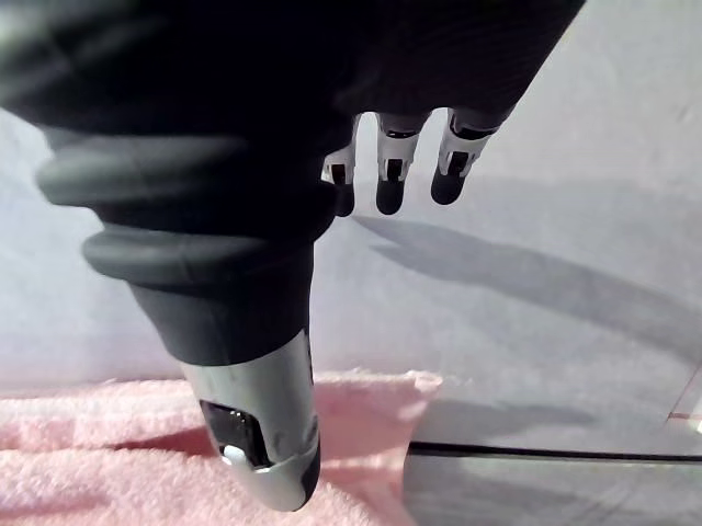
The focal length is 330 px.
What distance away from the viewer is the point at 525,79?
7.4 centimetres

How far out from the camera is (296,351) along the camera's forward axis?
66mm

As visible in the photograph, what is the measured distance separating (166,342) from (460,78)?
78 millimetres

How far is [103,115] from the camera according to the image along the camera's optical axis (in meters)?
0.045

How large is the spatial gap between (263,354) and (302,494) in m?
0.041

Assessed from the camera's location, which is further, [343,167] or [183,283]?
[343,167]

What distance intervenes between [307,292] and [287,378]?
0.018 metres

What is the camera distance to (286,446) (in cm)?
7.0

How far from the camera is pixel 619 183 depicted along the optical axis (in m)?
0.220

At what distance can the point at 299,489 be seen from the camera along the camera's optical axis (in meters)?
0.076

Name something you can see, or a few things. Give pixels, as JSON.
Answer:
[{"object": "towel", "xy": [111, 461]}]

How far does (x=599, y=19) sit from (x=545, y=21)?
0.655 ft

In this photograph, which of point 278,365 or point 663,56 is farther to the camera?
point 663,56

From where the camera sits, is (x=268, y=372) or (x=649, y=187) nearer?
(x=268, y=372)

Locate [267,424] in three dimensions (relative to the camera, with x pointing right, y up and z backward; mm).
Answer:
(-15, -30, -66)

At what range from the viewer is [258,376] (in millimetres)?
61

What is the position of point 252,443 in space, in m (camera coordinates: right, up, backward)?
(-0.018, -0.034, -0.066)

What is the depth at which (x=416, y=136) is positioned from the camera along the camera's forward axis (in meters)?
0.143
